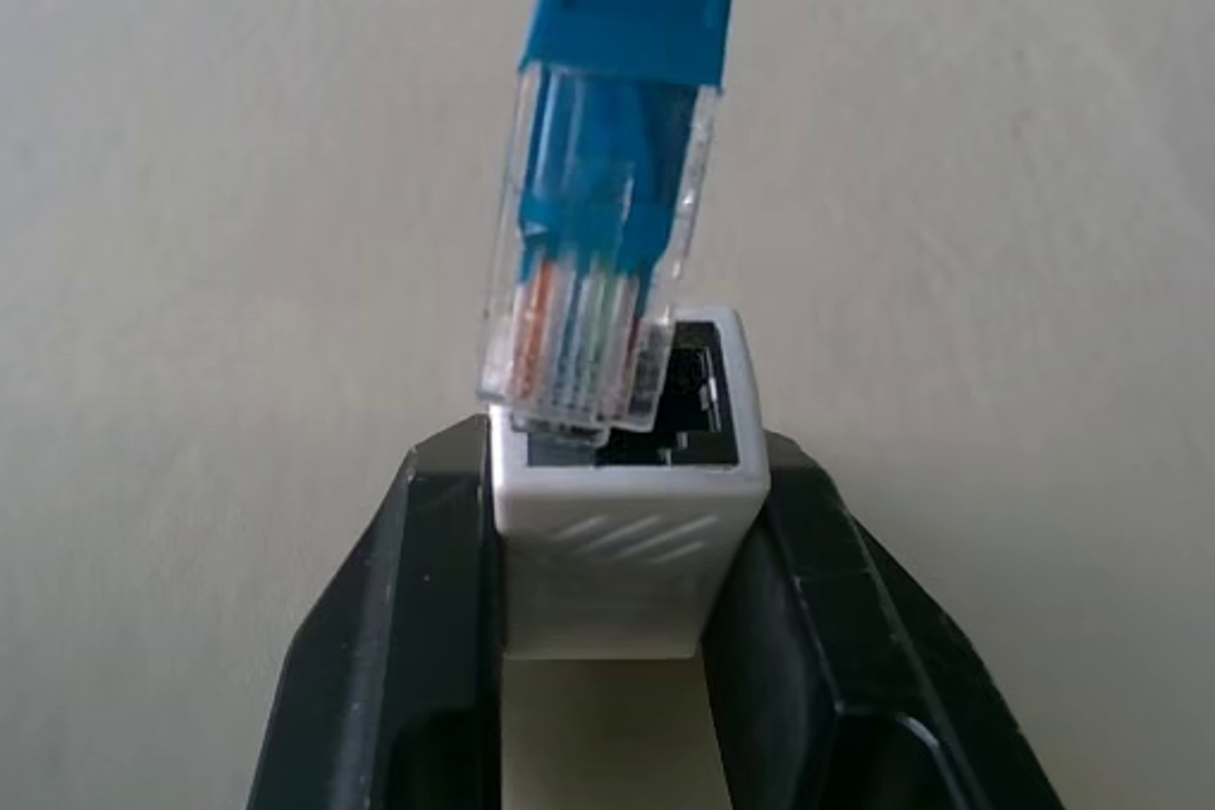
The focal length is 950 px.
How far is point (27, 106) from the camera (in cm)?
13.7
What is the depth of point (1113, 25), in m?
0.162
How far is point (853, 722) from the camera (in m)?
0.060
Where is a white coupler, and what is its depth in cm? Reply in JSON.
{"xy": [626, 498], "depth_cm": 7.0}
